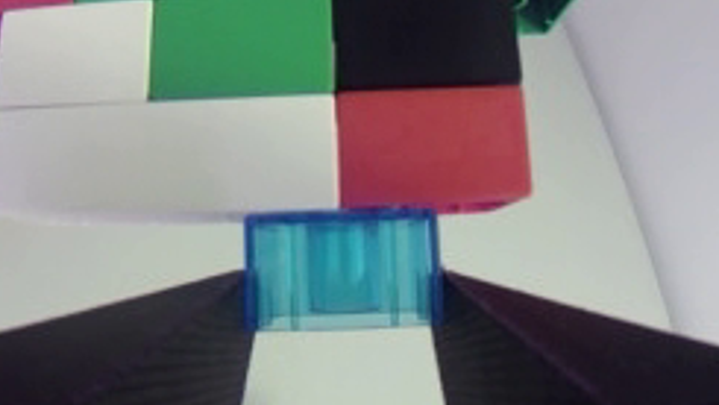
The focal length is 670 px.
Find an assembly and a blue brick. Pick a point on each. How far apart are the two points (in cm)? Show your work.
Assembly: at (262, 27), depth ≈ 11.1 cm
Blue brick: at (347, 262), depth ≈ 10.4 cm
Difference in the image plane ≈ 4.1 cm
Depth difference = 11.1 - 10.4 = 0.7 cm
Total distance = √(difference in the image plane² + depth difference²) = √(4.1² + 0.7²) = 4.2 cm
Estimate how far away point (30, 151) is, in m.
0.11
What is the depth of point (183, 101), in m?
0.11
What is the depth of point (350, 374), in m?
0.33
